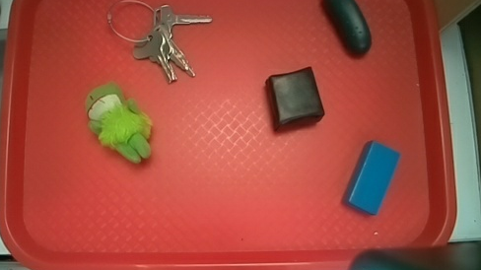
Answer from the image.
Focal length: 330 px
Question: Tell me the distance from the viewpoint to the green animal at (120, 125). Tell me briefly.
Answer: About 261 millimeters.

Question: open gripper how much for the green animal at (120, 125)? Answer in a sentence.
Answer: That'd be about 41 millimeters.

Question: The green animal at (120, 125) — real length? Tell me briefly.
Answer: 73 millimeters, roughly.

